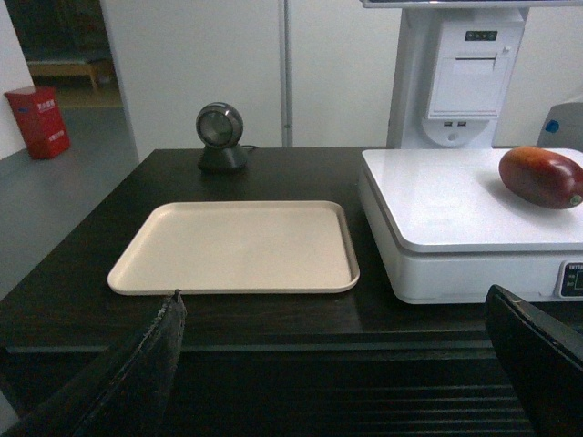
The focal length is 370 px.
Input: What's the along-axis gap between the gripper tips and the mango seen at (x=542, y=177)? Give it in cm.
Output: 28.2 cm
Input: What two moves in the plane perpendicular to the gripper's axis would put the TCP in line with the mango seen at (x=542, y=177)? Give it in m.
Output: Right: 0.248 m / down: 0.083 m
